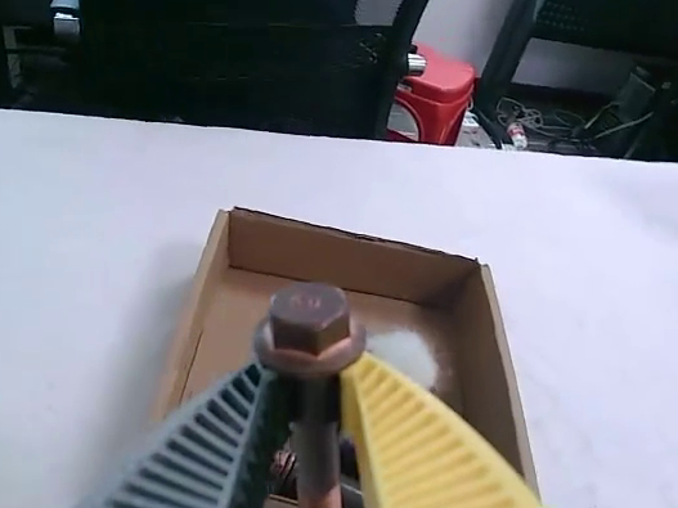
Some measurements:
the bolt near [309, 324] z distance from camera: 11.3 cm.
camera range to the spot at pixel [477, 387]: 31.3 cm.
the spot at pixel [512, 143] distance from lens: 202.0 cm.
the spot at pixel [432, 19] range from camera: 209.4 cm.
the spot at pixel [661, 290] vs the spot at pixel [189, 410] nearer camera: The spot at pixel [189, 410].
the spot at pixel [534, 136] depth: 212.0 cm.
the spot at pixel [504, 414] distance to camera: 28.0 cm.
